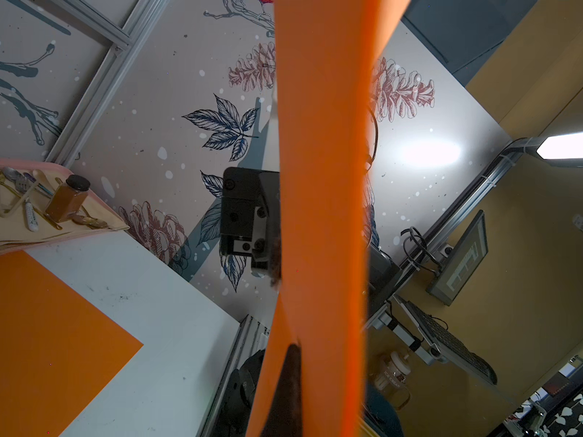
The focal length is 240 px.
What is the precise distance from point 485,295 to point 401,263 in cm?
34.2

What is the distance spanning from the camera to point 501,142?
697mm

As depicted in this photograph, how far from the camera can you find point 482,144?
0.70 meters

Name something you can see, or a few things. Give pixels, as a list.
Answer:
- paper (322, 190)

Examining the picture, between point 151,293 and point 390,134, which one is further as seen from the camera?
point 390,134

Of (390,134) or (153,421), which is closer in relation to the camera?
(153,421)

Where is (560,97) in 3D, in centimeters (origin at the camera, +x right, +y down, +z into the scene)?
(85.8, -36.3, 74.5)

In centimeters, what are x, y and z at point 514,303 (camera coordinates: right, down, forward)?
(77.9, 27.7, 83.5)

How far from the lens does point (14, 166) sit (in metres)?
0.63

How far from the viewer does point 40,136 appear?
2.317 ft

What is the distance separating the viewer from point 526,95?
2.496 feet

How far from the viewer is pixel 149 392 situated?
1.515ft

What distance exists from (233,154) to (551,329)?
1.23 metres

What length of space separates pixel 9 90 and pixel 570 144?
126.3 cm

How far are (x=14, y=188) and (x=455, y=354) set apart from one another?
1119 mm

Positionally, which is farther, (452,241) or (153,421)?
(452,241)

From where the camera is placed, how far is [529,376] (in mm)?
885

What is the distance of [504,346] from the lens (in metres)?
0.87
